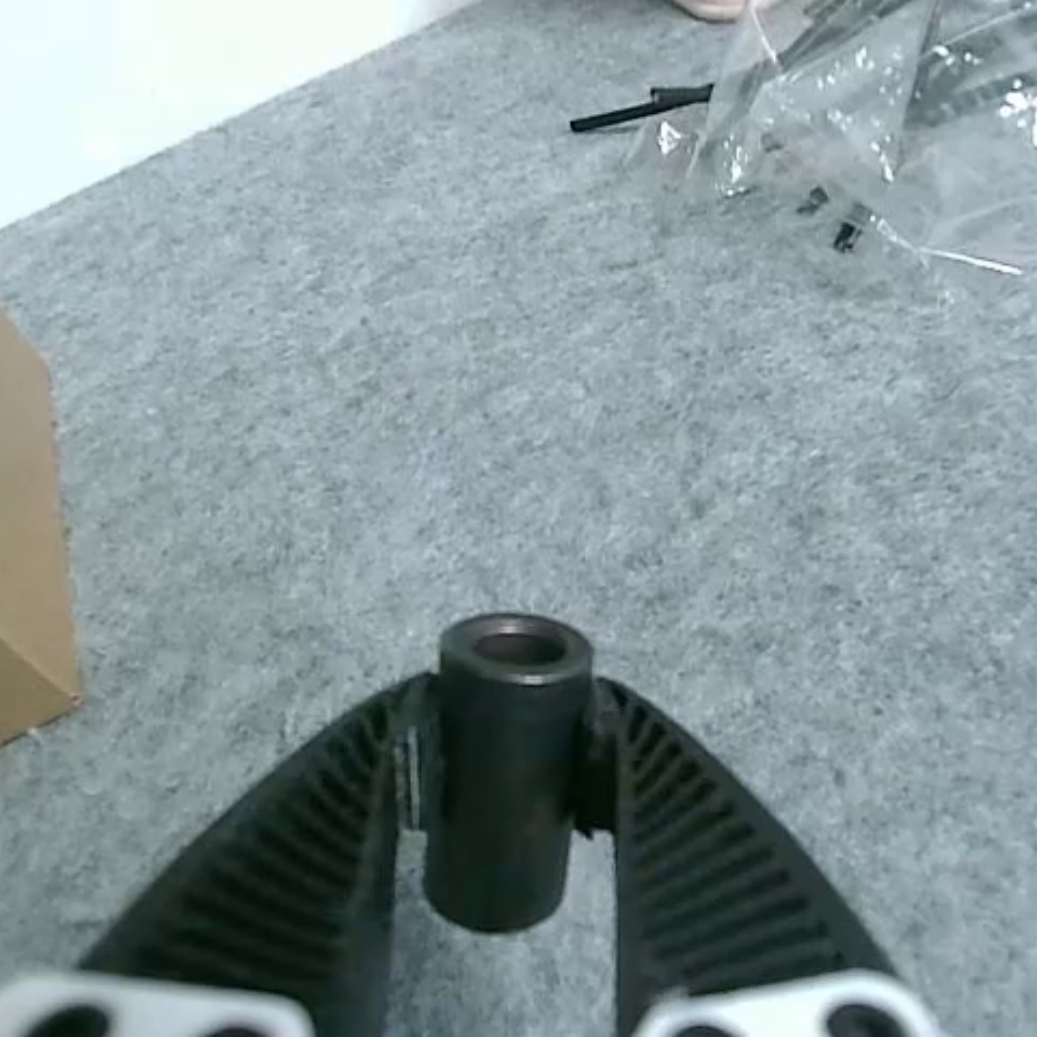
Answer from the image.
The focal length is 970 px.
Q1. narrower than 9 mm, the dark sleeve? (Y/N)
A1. N

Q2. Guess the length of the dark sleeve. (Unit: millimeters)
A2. about 42 mm

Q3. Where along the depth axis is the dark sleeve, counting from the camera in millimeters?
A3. about 125 mm

